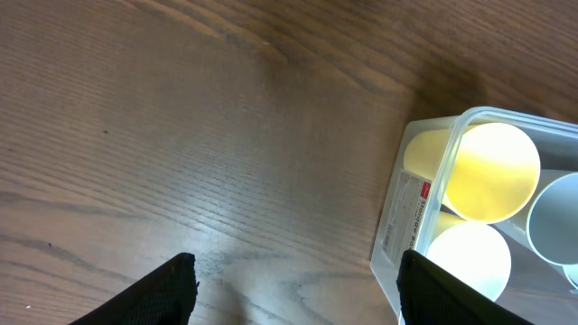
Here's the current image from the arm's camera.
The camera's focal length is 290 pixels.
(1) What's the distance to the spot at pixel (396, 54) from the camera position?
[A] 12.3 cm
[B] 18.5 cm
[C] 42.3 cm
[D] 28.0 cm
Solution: [D]
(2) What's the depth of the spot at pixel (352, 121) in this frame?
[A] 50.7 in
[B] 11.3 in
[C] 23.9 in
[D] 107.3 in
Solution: [B]
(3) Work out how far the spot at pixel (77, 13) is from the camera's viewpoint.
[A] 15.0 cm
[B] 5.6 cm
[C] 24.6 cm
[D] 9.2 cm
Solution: [C]
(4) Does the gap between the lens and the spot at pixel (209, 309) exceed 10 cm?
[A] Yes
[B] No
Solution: [A]
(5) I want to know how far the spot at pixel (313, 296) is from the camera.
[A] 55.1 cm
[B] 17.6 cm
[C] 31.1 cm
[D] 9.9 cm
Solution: [C]
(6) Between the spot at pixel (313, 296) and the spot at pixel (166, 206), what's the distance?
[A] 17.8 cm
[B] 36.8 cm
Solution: [A]
